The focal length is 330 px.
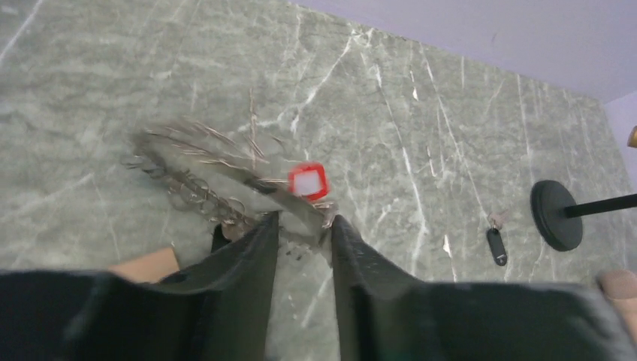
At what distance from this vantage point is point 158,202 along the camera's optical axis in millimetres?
244

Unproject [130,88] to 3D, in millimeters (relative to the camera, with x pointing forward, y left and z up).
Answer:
(258, 150, 75)

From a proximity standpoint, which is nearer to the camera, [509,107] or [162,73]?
[162,73]

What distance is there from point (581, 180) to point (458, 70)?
0.322 metres

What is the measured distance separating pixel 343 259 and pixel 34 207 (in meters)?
0.223

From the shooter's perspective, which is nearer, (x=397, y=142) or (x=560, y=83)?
(x=397, y=142)

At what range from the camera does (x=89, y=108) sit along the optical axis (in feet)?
0.787

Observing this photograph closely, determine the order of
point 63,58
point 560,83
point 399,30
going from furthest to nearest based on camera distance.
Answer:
point 560,83 > point 399,30 > point 63,58

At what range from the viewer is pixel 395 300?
0.128 feet

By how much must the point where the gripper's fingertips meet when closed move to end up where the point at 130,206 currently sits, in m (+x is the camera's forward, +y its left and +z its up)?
(0.086, 0.131, 0.000)

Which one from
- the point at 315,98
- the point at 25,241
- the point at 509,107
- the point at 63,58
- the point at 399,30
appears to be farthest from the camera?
the point at 509,107

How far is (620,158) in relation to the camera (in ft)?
2.265

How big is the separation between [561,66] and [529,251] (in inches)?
14.44

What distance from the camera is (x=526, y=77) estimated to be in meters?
0.588

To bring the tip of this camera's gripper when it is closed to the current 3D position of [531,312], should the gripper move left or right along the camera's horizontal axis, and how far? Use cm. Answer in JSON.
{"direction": "right", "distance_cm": 2.7}

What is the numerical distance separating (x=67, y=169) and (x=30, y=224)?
4.1 cm

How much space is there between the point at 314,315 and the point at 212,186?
5.47 inches

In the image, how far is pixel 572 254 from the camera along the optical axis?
493 millimetres

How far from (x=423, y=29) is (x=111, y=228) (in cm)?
43.3

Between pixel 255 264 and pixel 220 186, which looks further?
pixel 220 186

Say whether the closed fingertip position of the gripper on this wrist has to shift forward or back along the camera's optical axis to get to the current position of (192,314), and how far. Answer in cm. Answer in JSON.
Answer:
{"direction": "back", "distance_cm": 10.2}

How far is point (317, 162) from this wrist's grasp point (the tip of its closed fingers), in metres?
0.176

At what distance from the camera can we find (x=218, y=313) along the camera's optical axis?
0.057 meters

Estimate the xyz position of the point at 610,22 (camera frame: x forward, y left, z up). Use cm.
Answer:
(47.3, -43.1, 23.5)

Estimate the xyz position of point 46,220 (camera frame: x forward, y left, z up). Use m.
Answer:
(0.210, 0.178, -0.025)

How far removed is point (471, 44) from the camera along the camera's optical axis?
484mm

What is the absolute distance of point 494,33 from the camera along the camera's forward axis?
462mm
